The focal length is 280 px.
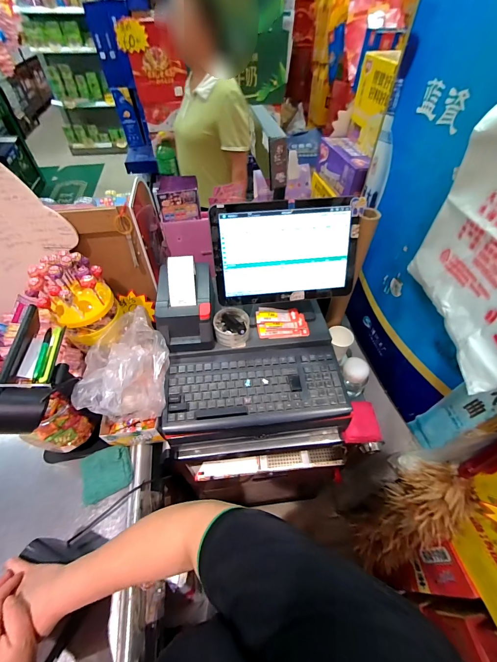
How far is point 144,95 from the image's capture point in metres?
1.56

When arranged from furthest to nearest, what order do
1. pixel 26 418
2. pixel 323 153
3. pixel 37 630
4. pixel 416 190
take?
pixel 323 153, pixel 416 190, pixel 26 418, pixel 37 630

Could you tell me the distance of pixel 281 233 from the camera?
56.4cm

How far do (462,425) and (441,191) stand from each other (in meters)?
0.43

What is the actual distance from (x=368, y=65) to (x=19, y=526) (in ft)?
4.58

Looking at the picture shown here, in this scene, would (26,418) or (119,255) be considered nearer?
(26,418)

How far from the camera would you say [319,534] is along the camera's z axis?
1.27 metres

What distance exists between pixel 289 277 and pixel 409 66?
0.47m

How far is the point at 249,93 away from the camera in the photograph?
1625mm

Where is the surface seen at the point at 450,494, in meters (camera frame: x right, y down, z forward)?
(0.397, 0.321, 0.555)

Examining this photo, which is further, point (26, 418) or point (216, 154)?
point (216, 154)

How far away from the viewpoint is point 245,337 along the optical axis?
2.114 feet

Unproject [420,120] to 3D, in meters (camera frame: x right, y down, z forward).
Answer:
(0.330, -0.406, 0.543)

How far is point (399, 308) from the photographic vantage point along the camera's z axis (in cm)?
65.5

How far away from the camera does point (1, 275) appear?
2.138ft

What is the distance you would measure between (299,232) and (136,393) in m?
0.48

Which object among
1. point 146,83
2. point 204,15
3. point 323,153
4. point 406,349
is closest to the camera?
point 406,349

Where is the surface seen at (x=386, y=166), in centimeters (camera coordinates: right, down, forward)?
(31.9, -38.0, 65.1)

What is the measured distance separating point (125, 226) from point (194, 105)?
0.95 metres

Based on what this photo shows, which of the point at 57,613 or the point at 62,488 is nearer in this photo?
the point at 57,613

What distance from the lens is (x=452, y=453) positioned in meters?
0.56

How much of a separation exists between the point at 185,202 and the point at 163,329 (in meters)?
0.36

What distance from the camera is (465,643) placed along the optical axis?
668 mm
